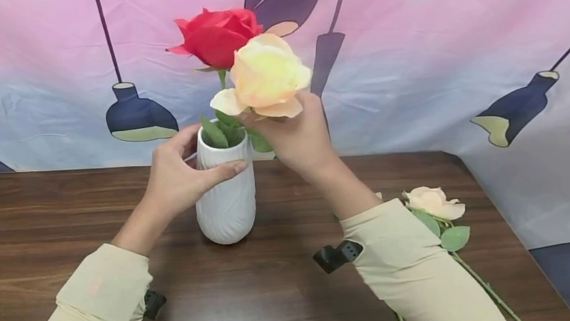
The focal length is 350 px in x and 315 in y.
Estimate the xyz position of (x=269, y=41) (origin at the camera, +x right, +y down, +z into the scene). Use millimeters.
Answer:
(-14, -112, 306)

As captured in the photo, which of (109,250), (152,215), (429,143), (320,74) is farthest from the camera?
(429,143)

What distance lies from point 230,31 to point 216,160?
0.484ft

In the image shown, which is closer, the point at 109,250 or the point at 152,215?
the point at 109,250

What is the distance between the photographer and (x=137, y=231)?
0.338 m

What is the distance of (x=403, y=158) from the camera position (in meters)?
0.793

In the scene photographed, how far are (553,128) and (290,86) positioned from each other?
17.13 inches

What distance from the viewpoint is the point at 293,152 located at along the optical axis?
0.346 m

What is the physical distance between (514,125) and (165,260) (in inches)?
23.93

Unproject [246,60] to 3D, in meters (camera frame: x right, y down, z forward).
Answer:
(-0.032, -0.090, 0.290)

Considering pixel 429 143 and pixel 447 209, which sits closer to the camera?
pixel 447 209

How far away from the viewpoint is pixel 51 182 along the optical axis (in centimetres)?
60.4

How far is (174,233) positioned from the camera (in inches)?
21.81

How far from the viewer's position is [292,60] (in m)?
0.310

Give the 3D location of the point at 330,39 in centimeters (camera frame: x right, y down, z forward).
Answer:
(6.1, -18.9, 52.2)

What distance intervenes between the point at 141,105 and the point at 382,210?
0.386 metres

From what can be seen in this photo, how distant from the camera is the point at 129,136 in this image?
1.868 ft

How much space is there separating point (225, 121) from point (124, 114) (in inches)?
9.34

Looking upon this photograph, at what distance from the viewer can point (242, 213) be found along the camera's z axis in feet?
1.574

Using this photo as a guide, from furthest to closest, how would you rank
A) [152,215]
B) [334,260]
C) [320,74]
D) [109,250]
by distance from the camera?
[320,74] > [334,260] > [152,215] > [109,250]

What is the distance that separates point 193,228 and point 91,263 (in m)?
0.264

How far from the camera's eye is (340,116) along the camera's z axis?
0.631 meters

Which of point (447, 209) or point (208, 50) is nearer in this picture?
point (208, 50)
